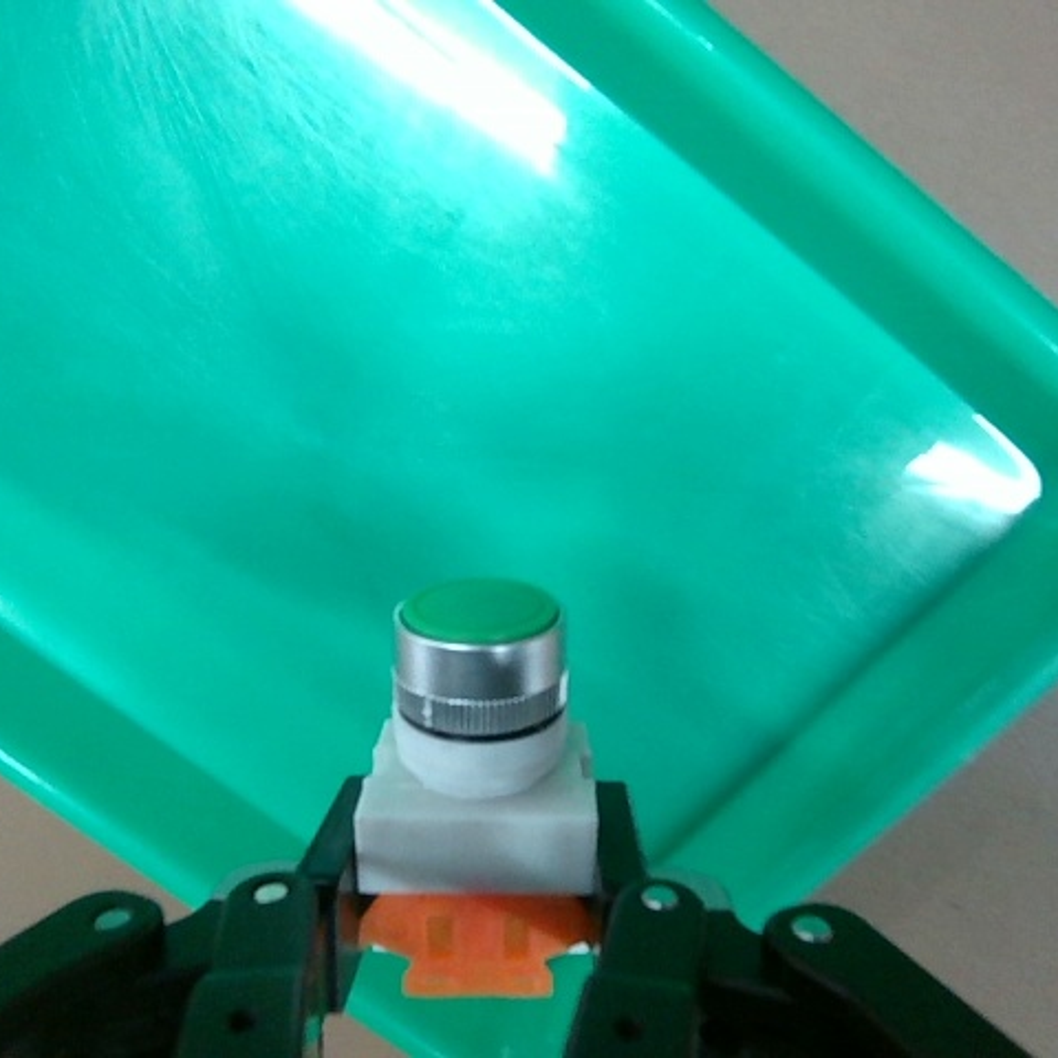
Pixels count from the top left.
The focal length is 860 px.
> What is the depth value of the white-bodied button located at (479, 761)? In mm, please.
128 mm
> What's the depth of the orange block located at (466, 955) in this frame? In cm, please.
13.1 cm
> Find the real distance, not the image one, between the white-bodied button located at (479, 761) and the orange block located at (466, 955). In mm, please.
31 mm
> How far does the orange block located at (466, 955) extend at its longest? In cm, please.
3.5 cm
